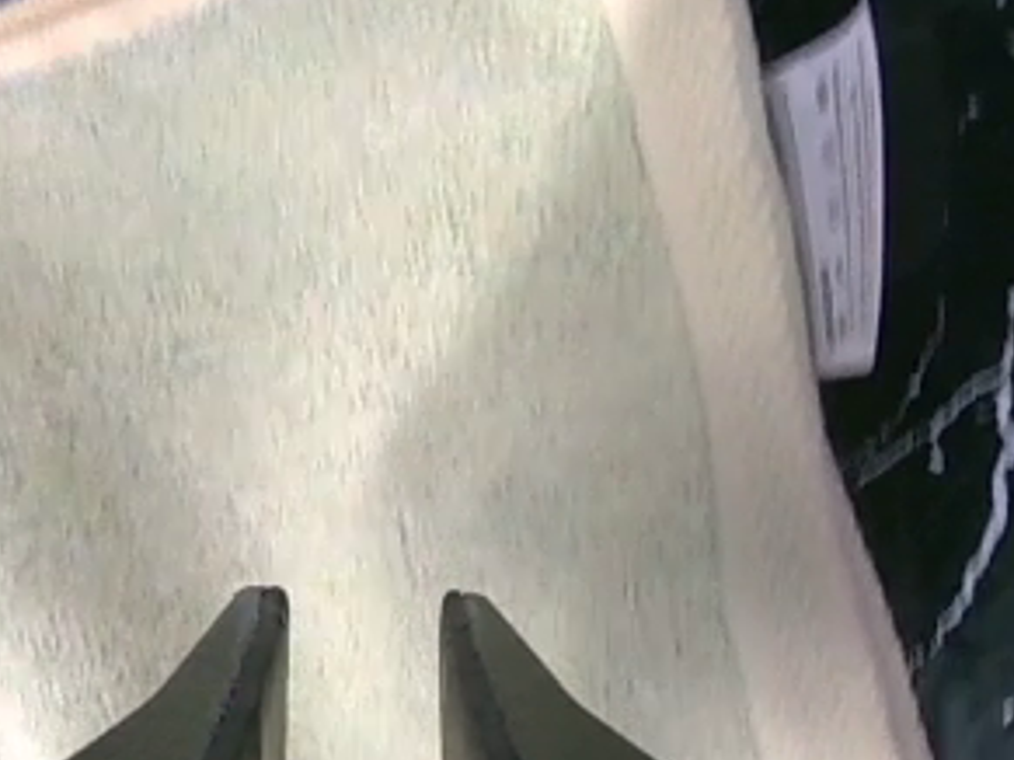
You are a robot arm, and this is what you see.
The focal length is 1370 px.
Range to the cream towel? 16cm
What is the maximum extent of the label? 4cm
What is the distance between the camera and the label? 13cm
